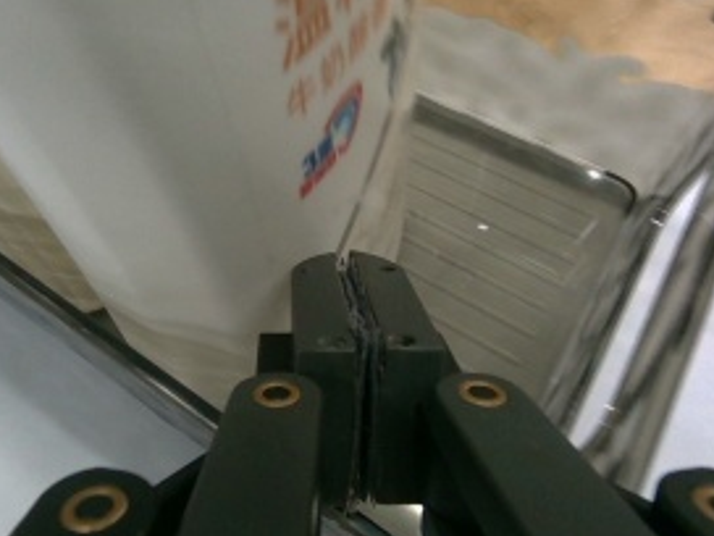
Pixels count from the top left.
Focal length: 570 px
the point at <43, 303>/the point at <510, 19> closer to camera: the point at <43, 303>
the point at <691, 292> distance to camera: 10.5 cm
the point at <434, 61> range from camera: 20.8 cm
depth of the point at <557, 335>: 17.9 cm
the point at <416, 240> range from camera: 19.2 cm
